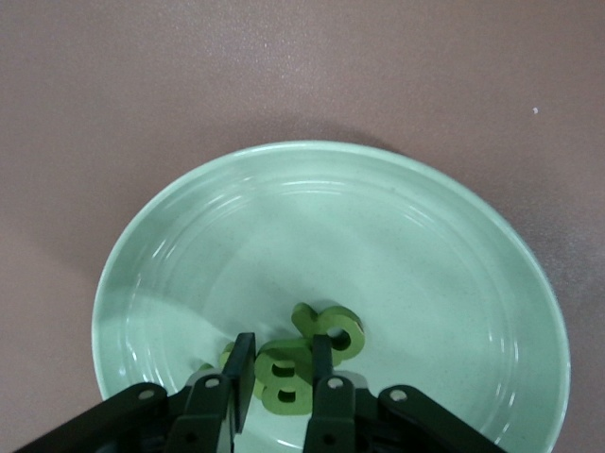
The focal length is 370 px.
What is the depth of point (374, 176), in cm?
14.1
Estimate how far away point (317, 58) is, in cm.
14.7
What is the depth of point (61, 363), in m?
0.201
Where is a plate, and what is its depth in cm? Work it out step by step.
Location: (274, 226)
Edges: (109, 255), (560, 315)
Span in pixels = sqrt((560 - 109)^2 + (315 - 255)^2) = 455 px
Physical span ≈ 17.8 cm
Depth = focal length * physical span / span in pixels = 370 * 17.8 / 455 = 14.5 cm
